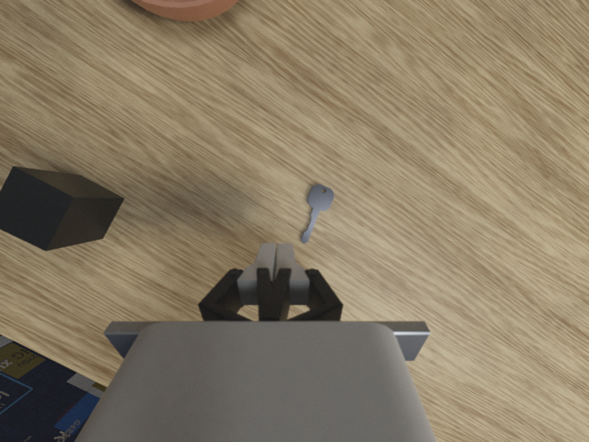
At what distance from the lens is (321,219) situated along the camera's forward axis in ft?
0.65

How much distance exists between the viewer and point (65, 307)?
0.618ft

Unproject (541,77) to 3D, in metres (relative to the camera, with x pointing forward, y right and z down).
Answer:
(0.203, 0.225, -0.130)

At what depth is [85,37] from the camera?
17.2cm

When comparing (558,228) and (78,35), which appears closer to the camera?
(78,35)

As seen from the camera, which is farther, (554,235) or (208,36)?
(554,235)

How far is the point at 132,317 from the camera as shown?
0.19m

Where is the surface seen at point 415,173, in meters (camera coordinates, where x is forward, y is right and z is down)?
(0.202, 0.110, -0.043)

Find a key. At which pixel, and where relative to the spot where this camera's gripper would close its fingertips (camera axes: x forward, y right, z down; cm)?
(317, 205), offset (4.5, 3.1, -3.7)

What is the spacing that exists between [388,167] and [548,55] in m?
0.18

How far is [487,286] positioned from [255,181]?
24.3cm

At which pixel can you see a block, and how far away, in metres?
(55, 208), 0.138 metres

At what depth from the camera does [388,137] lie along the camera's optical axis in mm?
197

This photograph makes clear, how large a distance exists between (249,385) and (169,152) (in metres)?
0.18

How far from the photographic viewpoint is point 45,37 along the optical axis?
0.17 metres

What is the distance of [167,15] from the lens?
147mm

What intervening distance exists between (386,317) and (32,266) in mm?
308

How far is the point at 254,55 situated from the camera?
182 mm

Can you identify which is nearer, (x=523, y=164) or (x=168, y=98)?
(x=168, y=98)
